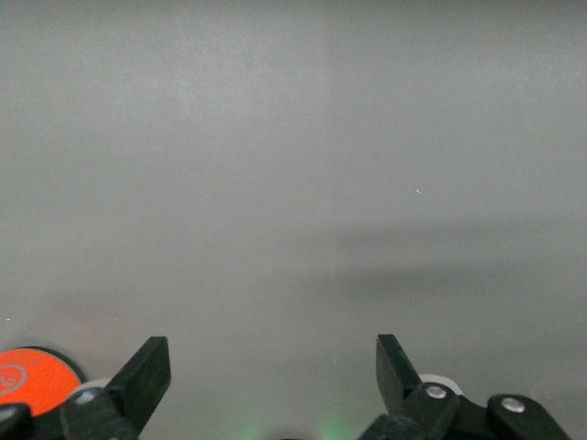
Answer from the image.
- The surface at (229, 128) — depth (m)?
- about 0.531 metres
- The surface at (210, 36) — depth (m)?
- about 0.503 metres
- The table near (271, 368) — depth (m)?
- about 0.618 metres
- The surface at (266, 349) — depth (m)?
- about 0.611 metres
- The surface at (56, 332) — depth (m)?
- about 0.599 metres
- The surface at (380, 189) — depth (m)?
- about 0.552 metres
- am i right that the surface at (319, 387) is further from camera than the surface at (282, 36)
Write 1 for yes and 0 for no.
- 1
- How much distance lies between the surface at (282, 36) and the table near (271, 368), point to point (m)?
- about 0.532 metres
